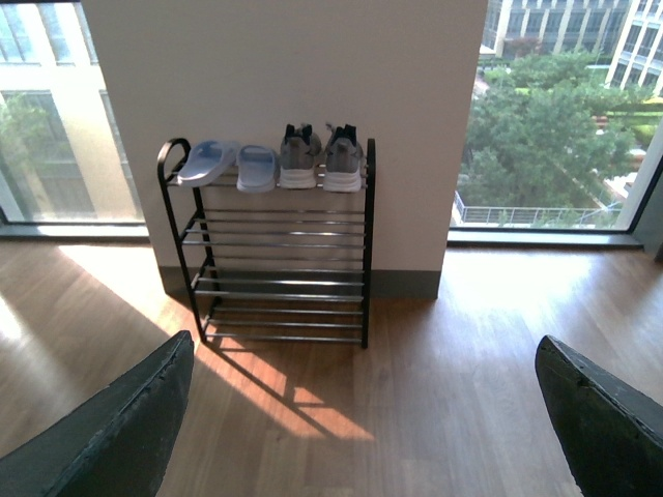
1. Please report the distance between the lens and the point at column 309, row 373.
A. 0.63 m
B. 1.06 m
B.
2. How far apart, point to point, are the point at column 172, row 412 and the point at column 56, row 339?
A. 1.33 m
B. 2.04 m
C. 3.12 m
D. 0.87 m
A.
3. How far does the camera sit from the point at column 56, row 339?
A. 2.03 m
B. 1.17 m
B.
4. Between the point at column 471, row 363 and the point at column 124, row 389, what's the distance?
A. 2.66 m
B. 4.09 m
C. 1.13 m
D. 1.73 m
C.
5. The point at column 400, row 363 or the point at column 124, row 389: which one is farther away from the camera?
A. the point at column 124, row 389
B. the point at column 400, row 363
B.
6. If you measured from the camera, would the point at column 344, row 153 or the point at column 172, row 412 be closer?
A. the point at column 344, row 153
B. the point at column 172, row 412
B.
